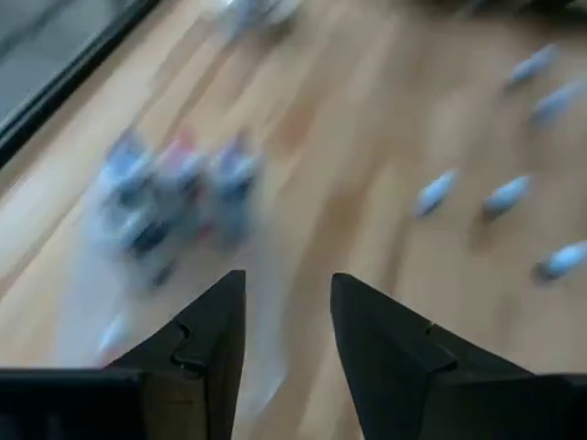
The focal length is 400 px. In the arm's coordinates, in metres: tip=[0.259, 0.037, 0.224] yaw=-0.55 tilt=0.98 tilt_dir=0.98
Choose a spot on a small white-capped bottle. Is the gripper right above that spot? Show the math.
Small white-capped bottle: at (236, 164)
Spot straight below the gripper: (260, 431)
Error right in the image ≈ -0.022 m
Error up in the image ≈ 0.165 m
Image right, in the arm's axes = (cos(yaw), sin(yaw)) = (cos(-0.55), sin(-0.55)) = (0.853, -0.523)
Image up, in the arm's axes = (-sin(yaw), cos(yaw)) = (0.523, 0.853)
Move = error right · image right + error up · image up = -0.022 · (0.853, -0.523) + 0.165 · (0.523, 0.853) = (0.068, 0.152) m
New position = tip + move = (0.259, 0.037) + (0.068, 0.152) = (0.327, 0.189) m
Length of the move = √(0.068² + 0.152²) = 0.167 m
Lined up (within 0.02 m)? 0.167 ≥ 0.02, so no
